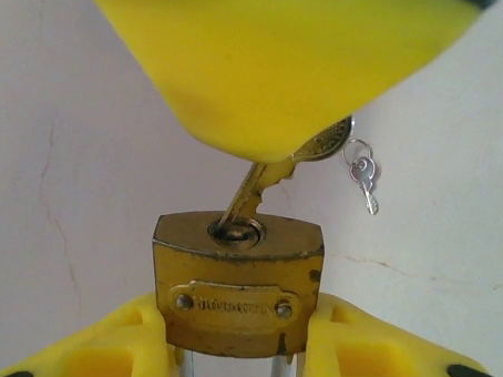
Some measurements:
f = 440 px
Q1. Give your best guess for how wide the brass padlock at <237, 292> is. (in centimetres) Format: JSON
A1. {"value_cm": 2.9}

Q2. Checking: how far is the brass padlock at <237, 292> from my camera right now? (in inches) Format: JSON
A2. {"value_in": 2.9}

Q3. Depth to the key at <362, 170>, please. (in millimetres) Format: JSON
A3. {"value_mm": 232}

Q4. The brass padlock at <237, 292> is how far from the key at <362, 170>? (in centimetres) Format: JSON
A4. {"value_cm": 17.2}

